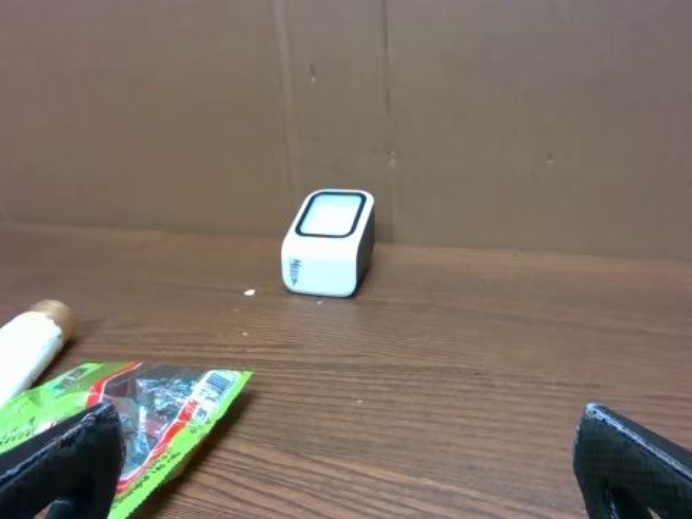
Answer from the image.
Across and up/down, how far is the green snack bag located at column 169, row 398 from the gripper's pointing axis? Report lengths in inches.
Left: 5.3 in; down: 6.8 in
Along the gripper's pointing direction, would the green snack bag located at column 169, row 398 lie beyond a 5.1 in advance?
Yes
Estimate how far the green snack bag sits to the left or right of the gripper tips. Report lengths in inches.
Left: 5.3 in
